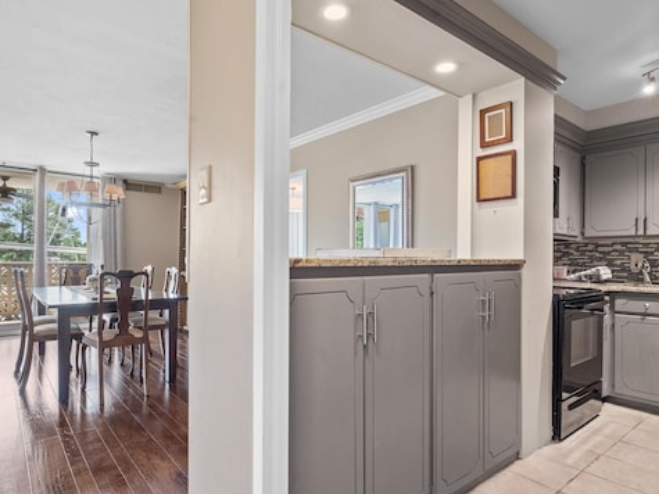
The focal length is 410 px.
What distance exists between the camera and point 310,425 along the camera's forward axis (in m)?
1.33

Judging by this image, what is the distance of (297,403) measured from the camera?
51.1 inches

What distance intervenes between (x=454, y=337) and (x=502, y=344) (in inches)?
19.5

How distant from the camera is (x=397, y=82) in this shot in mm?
3306

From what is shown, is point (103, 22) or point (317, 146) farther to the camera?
point (317, 146)

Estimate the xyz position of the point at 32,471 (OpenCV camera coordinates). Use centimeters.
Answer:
(-158, 119, 207)

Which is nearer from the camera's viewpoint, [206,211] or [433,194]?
[206,211]

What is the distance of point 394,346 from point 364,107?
2758 mm

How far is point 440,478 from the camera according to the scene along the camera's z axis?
1849 millimetres

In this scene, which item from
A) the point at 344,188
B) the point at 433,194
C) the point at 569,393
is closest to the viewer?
the point at 569,393

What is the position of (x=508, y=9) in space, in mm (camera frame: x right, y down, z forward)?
(954, -1271, 2334)

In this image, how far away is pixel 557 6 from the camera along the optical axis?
2.33 metres

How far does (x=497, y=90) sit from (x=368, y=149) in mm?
1532

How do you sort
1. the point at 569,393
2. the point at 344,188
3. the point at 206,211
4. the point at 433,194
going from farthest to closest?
the point at 344,188 > the point at 433,194 > the point at 569,393 > the point at 206,211

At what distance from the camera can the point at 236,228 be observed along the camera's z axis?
4.21ft

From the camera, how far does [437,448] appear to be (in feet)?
6.02

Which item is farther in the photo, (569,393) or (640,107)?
(640,107)

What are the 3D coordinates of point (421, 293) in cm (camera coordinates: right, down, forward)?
(39, 20, 177)

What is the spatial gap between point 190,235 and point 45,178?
6.10 meters

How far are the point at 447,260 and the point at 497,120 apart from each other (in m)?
1.19

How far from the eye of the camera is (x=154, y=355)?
4.64 m

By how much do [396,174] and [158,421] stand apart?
273 centimetres

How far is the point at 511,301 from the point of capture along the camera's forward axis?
235 centimetres
